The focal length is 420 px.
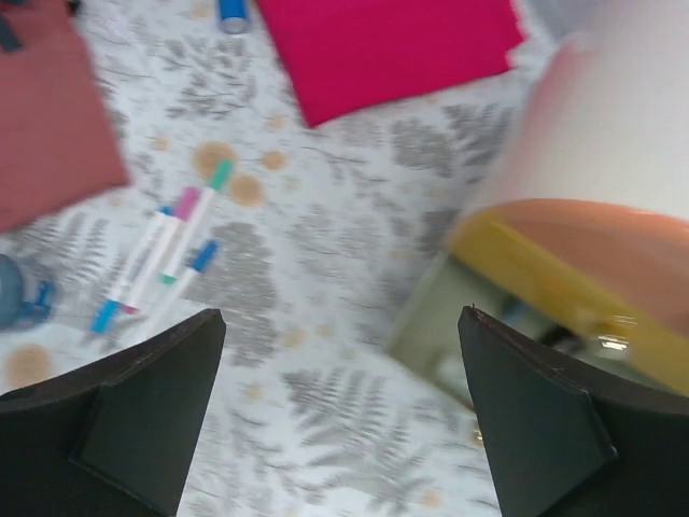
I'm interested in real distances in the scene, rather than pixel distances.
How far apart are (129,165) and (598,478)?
0.42m

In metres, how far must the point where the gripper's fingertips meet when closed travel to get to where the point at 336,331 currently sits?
0.23

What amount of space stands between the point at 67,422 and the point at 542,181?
0.653ft

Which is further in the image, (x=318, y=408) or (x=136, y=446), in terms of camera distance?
(x=318, y=408)

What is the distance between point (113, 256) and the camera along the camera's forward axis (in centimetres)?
37.4

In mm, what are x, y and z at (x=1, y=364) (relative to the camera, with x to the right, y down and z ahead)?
(-291, 86, 354)

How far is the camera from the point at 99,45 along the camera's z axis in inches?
15.78

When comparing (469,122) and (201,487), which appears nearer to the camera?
(201,487)

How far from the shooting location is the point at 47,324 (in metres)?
0.36

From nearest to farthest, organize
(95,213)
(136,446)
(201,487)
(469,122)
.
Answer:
(136,446) → (201,487) → (95,213) → (469,122)

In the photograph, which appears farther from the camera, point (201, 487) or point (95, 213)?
point (95, 213)

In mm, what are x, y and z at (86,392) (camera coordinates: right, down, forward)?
(-46, 23, 75)

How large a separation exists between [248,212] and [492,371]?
0.31 meters

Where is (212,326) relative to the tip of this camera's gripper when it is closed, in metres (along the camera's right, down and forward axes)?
(-0.041, 0.001, -0.013)

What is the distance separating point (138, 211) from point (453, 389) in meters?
0.33

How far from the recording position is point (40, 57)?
36.9 centimetres

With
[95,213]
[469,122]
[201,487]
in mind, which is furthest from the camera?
[469,122]

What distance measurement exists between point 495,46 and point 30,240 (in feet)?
1.55

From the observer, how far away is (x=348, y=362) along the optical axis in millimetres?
377

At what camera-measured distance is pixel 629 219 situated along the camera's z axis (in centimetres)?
16.8

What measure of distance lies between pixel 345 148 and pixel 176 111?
16.3cm

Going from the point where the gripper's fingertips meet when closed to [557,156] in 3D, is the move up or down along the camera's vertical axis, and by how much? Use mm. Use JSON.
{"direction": "up", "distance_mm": 69}

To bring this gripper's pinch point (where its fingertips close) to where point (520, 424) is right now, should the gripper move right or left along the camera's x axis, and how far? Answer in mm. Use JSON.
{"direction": "right", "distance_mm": 42}

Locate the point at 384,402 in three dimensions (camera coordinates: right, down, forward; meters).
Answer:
(0.035, 0.123, 0.374)

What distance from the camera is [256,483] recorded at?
14.05 inches

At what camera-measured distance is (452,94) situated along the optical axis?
0.42m

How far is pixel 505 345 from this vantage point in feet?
0.35
